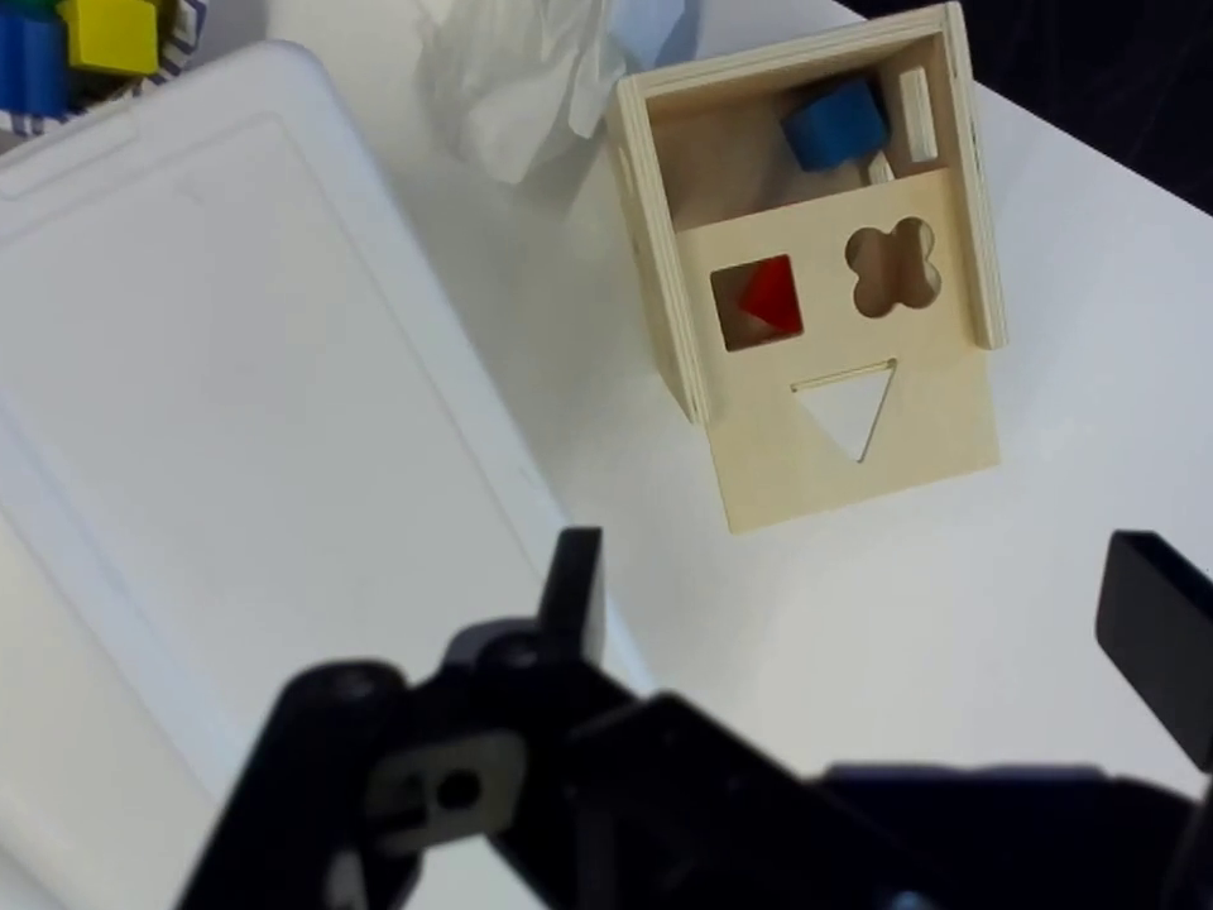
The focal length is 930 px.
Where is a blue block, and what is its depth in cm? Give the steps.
Location: (838, 127)
Edges: (787, 142), (883, 109)
Span in pixels = sqrt((883 - 787)^2 + (142 - 109)^2) = 102 px
Physical span: about 4.8 cm
Distance = focal length * physical span / span in pixels = 930 * 4.8 / 102 = 43.8 cm
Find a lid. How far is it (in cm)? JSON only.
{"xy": [825, 331], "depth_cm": 39.5}
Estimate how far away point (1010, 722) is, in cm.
59.7
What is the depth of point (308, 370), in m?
0.383
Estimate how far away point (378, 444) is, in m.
0.393
